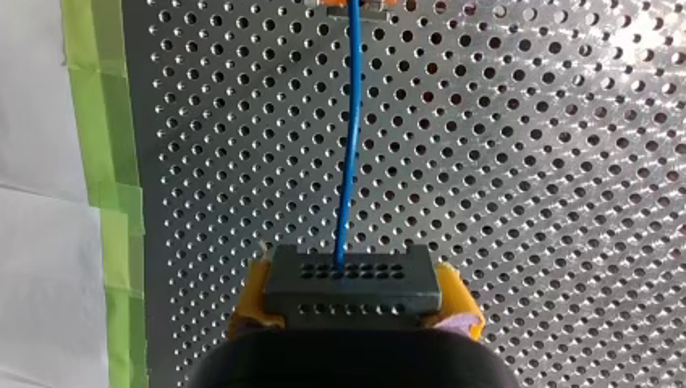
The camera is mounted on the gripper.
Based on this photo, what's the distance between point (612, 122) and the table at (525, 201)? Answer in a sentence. Taking depth into account, point (612, 122) and the table at (525, 201) are 81 mm apart.
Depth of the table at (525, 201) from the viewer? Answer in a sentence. The table at (525, 201) appears at a camera distance of 375 mm.
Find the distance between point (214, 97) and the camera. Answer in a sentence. Seen from the camera, point (214, 97) lies at a depth of 381 mm.
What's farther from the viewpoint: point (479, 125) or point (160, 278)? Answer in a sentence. Depth comparison of point (479, 125) and point (160, 278): the farther is point (160, 278).
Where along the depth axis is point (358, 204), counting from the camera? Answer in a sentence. From where the picture was taken, point (358, 204) is about 397 mm away.
